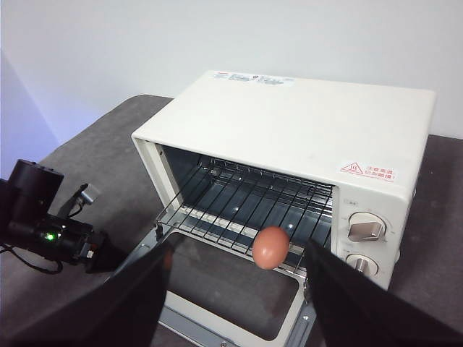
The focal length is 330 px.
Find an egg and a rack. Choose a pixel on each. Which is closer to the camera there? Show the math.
Egg: at (270, 246), depth: about 41.4 cm
Rack: at (226, 200), depth: about 59.5 cm
Comparison: 41.4 < 59.5
Closer to the camera: egg
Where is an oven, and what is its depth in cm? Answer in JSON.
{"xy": [314, 158], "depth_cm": 36.3}
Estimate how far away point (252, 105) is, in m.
0.47
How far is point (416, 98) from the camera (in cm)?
41.9
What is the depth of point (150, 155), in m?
0.48
